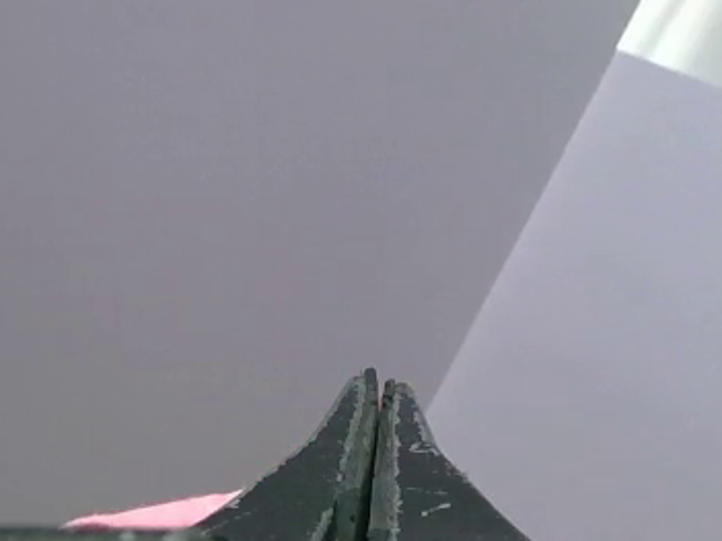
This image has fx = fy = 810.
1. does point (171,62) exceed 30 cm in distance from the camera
yes
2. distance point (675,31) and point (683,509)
72.1 cm
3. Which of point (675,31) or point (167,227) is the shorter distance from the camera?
point (167,227)
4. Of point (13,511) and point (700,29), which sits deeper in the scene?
point (700,29)
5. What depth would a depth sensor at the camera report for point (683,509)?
85.4 cm
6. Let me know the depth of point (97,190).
71.6 cm
